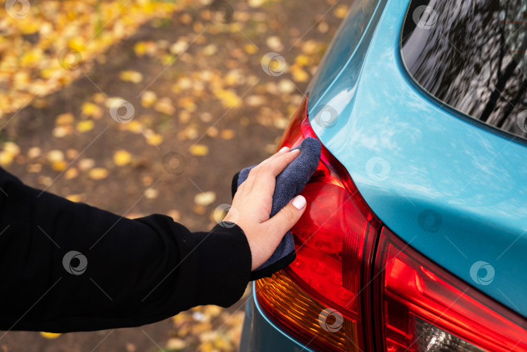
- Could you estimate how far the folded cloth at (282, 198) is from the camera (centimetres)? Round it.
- about 80 centimetres
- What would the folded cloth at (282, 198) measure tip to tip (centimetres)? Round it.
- about 18 centimetres
